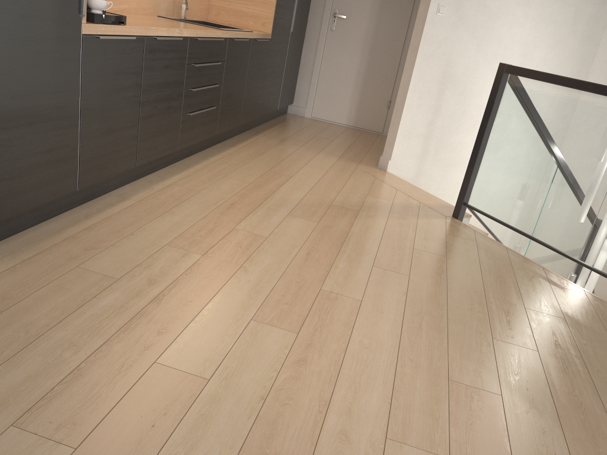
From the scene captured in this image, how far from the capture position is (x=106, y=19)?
92.1 inches

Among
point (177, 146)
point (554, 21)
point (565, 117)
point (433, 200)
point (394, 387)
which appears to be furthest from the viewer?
point (554, 21)

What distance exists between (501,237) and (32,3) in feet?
10.6

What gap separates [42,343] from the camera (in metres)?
1.58

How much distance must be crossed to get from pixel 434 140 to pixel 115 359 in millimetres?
3500

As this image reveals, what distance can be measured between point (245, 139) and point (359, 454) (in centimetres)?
337

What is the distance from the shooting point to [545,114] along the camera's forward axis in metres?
2.94

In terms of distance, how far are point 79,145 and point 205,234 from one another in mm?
690

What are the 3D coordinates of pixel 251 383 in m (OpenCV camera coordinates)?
(-0.16, 0.47, 1.59)

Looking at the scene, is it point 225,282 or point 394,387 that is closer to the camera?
point 394,387

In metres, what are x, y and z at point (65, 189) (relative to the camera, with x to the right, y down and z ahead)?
(-1.06, -0.17, 2.35)

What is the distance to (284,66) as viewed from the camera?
5.22m

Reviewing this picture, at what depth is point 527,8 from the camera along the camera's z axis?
4358 millimetres

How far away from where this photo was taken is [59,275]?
77.0 inches

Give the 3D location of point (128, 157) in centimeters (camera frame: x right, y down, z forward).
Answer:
(-93, -37, 280)

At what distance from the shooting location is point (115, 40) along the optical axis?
2.42 m

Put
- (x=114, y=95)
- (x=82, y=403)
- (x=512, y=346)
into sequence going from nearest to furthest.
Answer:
(x=82, y=403) < (x=512, y=346) < (x=114, y=95)

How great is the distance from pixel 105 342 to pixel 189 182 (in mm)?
1662

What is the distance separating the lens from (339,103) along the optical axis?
19.1 ft

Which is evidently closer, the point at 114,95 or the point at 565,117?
the point at 114,95

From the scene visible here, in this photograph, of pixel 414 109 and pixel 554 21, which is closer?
pixel 414 109

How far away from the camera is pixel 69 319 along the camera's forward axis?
172cm

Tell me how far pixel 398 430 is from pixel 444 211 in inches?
89.4
